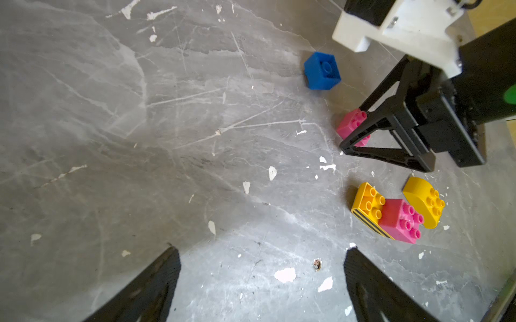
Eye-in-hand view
left or right of the jaws: the blue square lego brick near [321, 70]
Right.
left or right of the jaws: the pink brick near [400, 220]
Right.
For alignment with the blue square lego brick near [321, 70], how much vertical motion in the tool frame does the gripper need? Roughly is fine.
8 cm up.
How far does the hand need to go straight ahead to be even with the blue square lego brick near [321, 70]? Roughly is fine.
15 cm.
